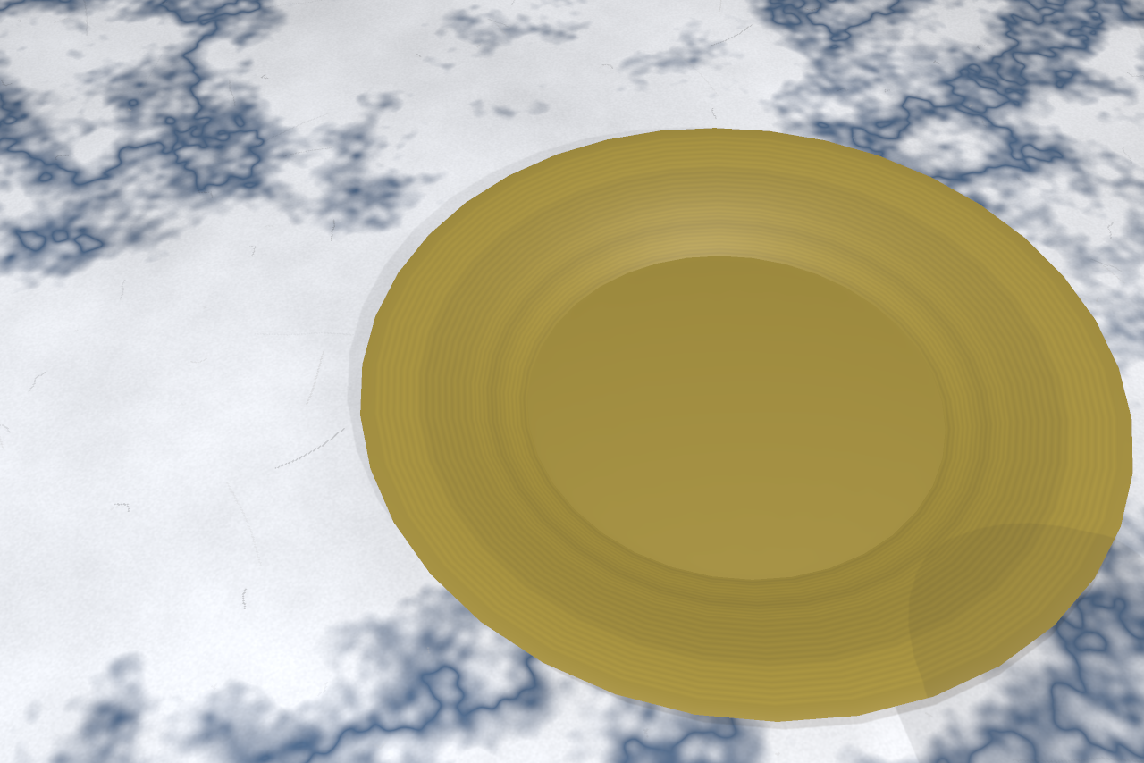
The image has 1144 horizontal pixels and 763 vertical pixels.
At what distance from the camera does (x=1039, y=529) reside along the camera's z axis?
0.860ft

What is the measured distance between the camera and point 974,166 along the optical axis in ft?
1.180

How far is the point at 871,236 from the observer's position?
32.5 cm

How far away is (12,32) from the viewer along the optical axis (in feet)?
1.326

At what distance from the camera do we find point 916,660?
241mm

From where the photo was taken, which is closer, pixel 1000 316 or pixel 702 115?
pixel 1000 316

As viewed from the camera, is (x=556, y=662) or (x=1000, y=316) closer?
(x=556, y=662)

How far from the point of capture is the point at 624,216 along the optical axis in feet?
1.085

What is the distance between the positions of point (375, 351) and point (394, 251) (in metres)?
0.054

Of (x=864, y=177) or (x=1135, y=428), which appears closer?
(x=1135, y=428)

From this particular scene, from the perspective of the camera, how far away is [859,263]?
1.061 ft

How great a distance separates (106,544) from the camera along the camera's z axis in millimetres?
276

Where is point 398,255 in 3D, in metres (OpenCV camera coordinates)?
(-0.047, -0.035, 0.336)

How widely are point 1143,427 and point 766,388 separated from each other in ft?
0.299

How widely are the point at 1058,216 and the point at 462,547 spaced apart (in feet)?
0.653

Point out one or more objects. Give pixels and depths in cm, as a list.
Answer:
- plate (746, 424): 29.3 cm

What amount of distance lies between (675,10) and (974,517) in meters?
0.217

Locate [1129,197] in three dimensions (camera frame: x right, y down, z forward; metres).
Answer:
(0.159, -0.053, 0.351)
